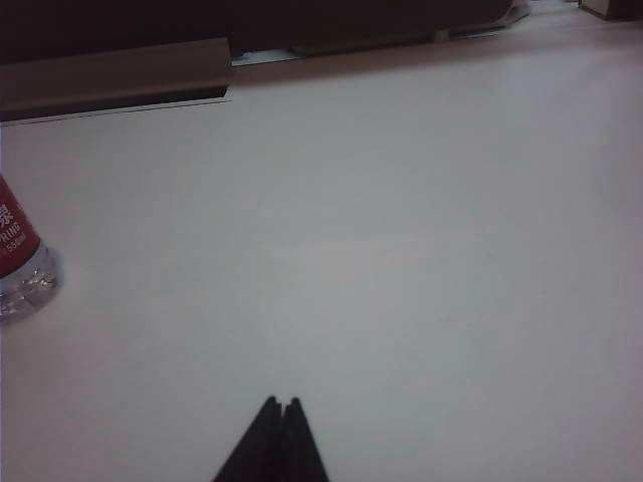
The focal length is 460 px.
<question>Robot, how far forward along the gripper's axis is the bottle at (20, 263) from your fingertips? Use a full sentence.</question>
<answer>Along where the gripper points, the separation between its tips and the bottle at (20, 263) is 190 millimeters.</answer>
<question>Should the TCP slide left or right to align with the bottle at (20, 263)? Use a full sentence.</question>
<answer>The side of the gripper that the bottle at (20, 263) is on is the left.</answer>
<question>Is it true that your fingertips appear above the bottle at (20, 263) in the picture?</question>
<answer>No.</answer>
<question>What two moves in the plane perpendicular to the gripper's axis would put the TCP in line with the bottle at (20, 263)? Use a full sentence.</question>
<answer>Aligning the claw with the bottle at (20, 263) in the gripper's own frame takes 203 millimeters to the left and 95 millimeters down.</answer>
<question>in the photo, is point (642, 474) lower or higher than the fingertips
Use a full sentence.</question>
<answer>In the photo, point (642, 474) appears lower than the fingertips.</answer>
